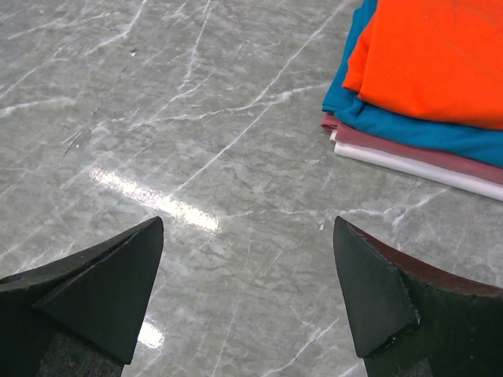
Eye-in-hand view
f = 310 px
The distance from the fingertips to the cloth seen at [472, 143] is 292 mm.
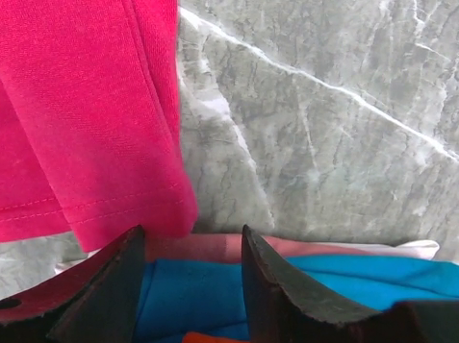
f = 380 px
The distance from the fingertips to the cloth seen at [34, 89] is 77 mm.
